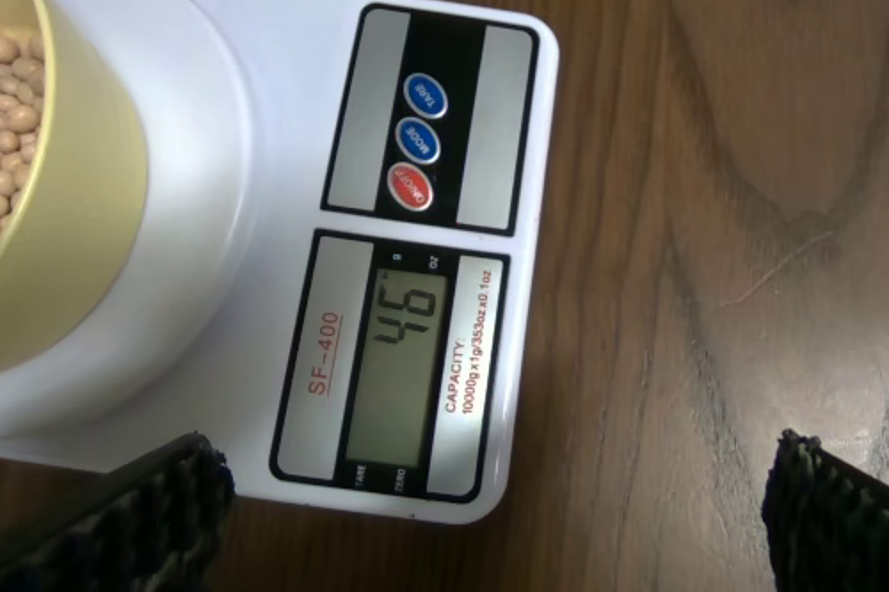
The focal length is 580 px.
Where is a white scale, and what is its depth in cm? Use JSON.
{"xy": [313, 308], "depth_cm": 15.9}
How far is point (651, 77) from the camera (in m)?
0.190
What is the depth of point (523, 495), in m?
0.165
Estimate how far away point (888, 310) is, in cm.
17.0
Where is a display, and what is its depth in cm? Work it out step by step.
Position in the image: (404, 317)
Endpoints: (381, 463), (413, 273)
Apparent size = sqrt((413 - 381)^2 + (463 - 273)^2) = 193 px
True size ≈ 5.1 cm
Depth = focal length * true size / apparent size = 580 * 5.1 / 193 = 15.3 cm
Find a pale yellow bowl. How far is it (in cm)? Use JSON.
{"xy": [57, 256], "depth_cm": 11.6}
